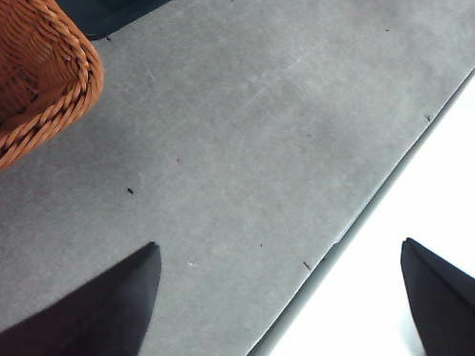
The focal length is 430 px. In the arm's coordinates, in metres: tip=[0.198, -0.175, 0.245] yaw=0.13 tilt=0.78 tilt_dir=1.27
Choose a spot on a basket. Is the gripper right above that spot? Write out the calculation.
Basket: pixel (36, 70)
Going straight down, the gripper lands at: (168, 282)
Error right in the image ≈ -0.103 m
Error up in the image ≈ 0.136 m
Image right, in the arm's axes = (cos(yaw), sin(yaw)) = (cos(0.13), sin(0.13)) = (0.992, 0.130)
Image up, in the arm's axes = (-sin(yaw), cos(yaw)) = (-0.130, 0.992)
Move = error right × image right + error up × image up = -0.103 × (0.992, 0.130) + 0.136 × (-0.130, 0.992) = (-0.120, 0.122) m
Goal = tip + move = (0.198, -0.175) + (-0.120, 0.122) = (0.078, -0.053) m
Length of the move = √((-0.120)² + 0.122²) = 0.171 m
Lined up (within 0.02 m)? 0.171 ≥ 0.02, so no
